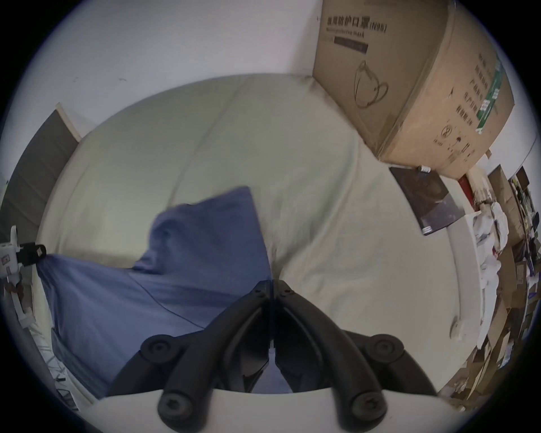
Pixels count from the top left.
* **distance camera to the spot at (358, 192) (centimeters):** 24.1
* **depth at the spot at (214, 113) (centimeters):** 33.9
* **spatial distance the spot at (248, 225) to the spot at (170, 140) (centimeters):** 28.9
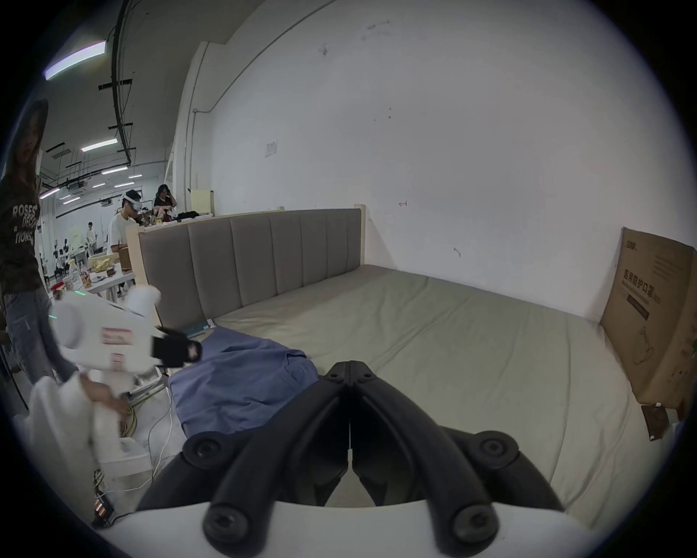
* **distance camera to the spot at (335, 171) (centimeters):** 132.1
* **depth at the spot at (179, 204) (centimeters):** 297.7
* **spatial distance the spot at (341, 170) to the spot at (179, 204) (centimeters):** 376.2
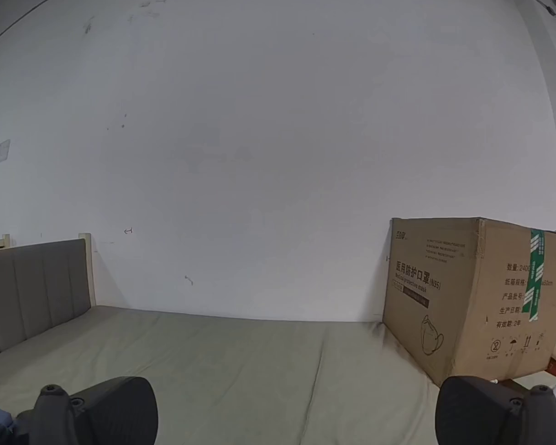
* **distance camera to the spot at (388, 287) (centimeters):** 109.5
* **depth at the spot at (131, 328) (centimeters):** 90.3
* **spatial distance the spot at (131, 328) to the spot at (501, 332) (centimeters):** 132.1
